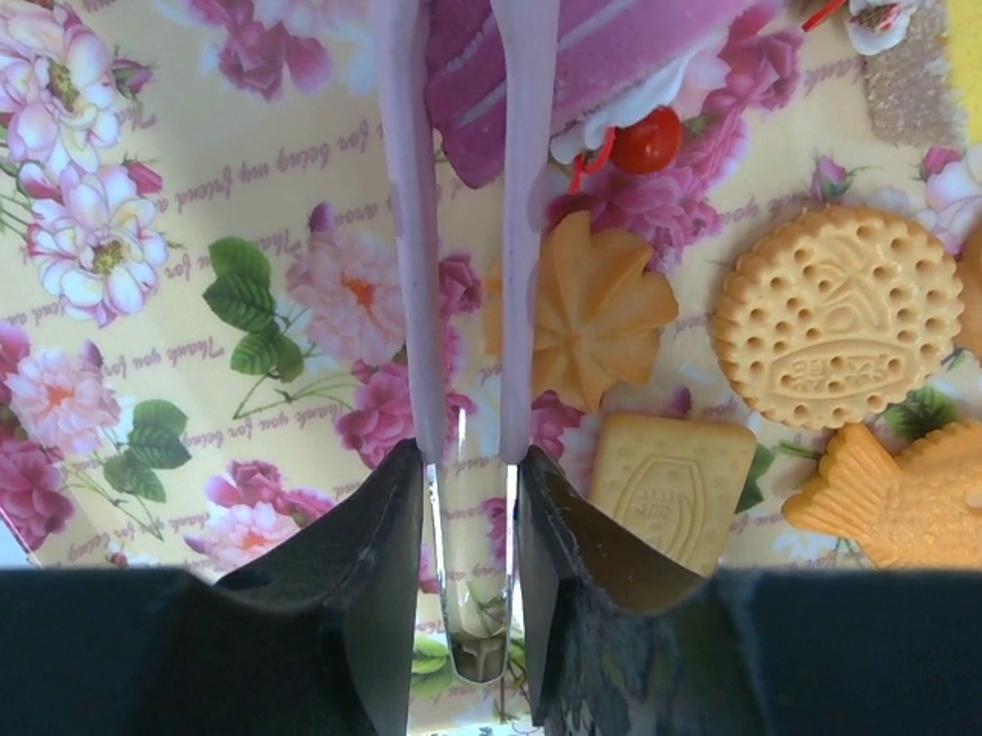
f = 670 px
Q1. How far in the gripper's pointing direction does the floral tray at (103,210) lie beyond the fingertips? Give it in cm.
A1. 4.5 cm or so.

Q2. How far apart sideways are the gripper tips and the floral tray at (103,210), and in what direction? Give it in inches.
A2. It comes to 3.3 in to the left.

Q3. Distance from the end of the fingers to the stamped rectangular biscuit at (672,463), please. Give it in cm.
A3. Roughly 4.7 cm.

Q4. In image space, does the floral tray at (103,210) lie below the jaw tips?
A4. No.

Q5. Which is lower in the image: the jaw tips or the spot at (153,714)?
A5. The spot at (153,714) is lower in the image.

